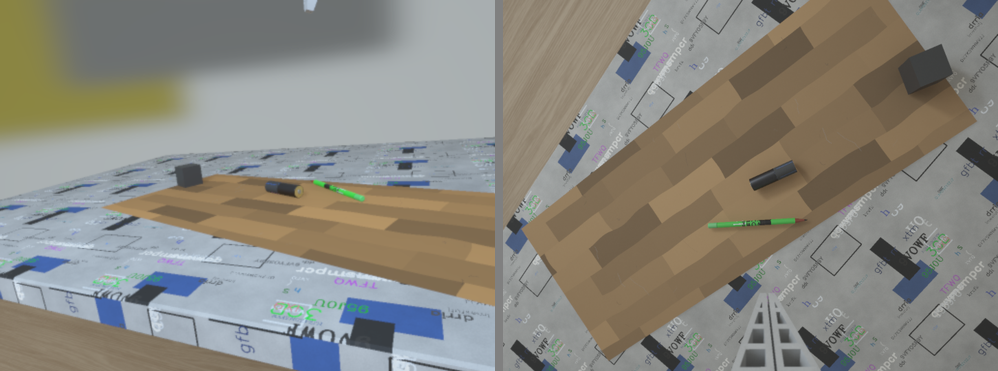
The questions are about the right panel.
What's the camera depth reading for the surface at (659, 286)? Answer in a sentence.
The surface at (659, 286) sits about 44.8 centimetres away.
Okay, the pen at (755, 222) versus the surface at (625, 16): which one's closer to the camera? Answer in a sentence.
The pen at (755, 222) is in front.
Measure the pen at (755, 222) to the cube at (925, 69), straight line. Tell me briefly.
Best guess: 28.3 centimetres.
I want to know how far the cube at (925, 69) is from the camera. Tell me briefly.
Roughly 34.2 centimetres from the viewpoint.
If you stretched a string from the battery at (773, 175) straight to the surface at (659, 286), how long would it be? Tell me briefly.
Best guess: 24.5 centimetres.
